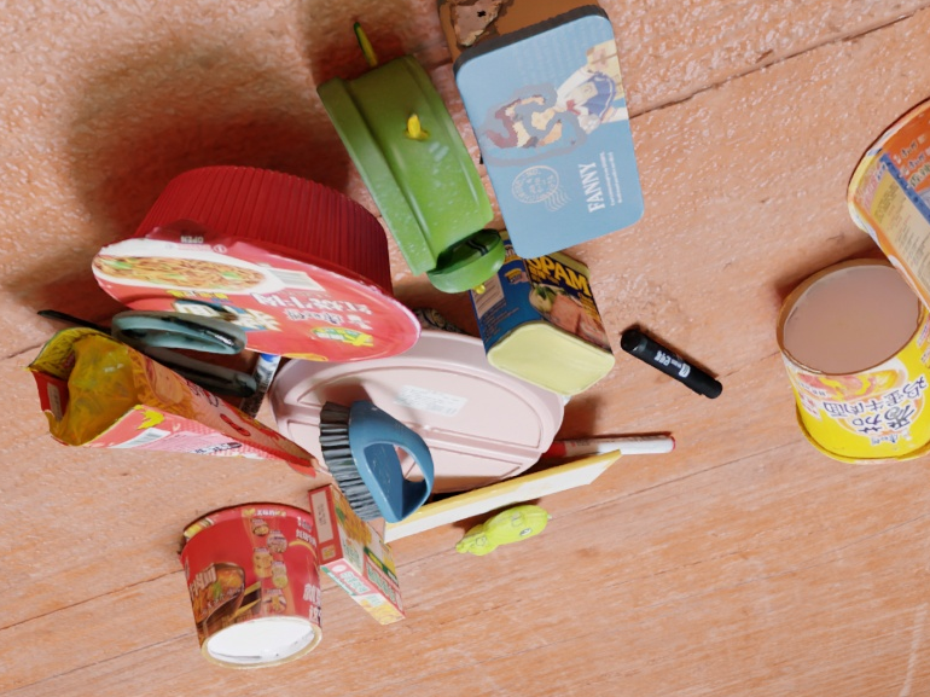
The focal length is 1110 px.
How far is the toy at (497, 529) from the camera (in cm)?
107.7
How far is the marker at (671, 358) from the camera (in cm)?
91.4
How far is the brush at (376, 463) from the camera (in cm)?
83.0
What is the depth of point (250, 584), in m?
0.961
